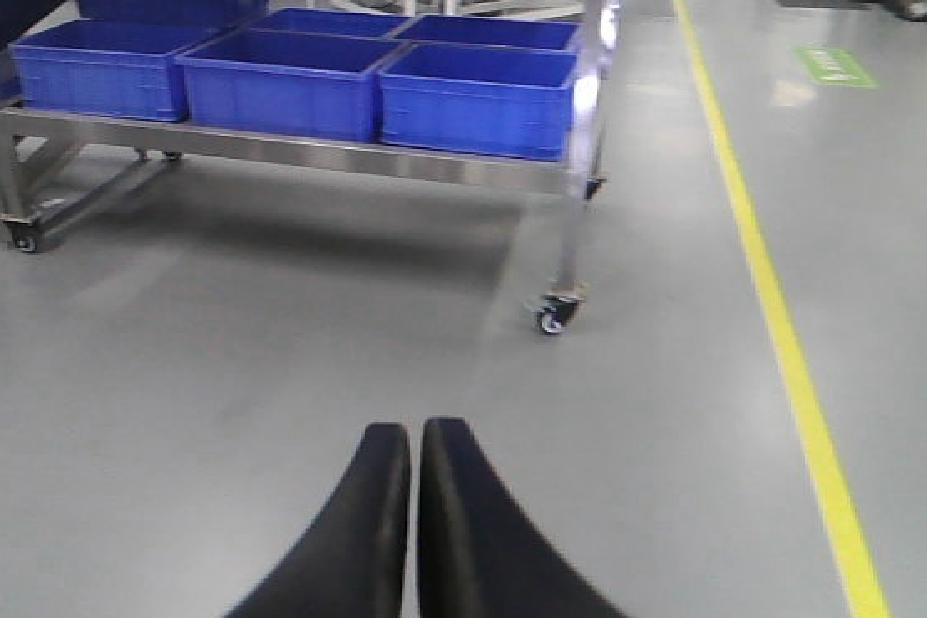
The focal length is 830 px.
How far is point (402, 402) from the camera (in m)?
1.633
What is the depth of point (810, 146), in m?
2.968
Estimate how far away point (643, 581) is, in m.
1.256
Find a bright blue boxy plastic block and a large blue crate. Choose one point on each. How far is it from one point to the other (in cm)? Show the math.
Bright blue boxy plastic block: at (489, 101), depth: about 173.2 cm
Large blue crate: at (307, 84), depth: about 178.4 cm
Offset across the image: about 39.1 cm
Depth offset = 178.4 - 173.2 = 5.2 cm
Total distance = sqrt(offset across the image^2 + depth offset^2) = sqrt(39.1^2 + 5.2^2) = 39.4 cm
